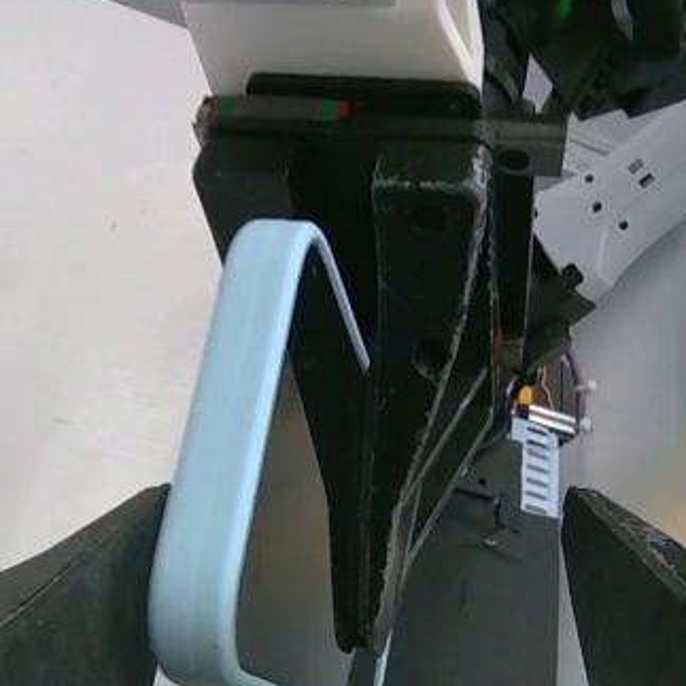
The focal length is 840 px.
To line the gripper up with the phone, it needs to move 1.7 centimetres left.
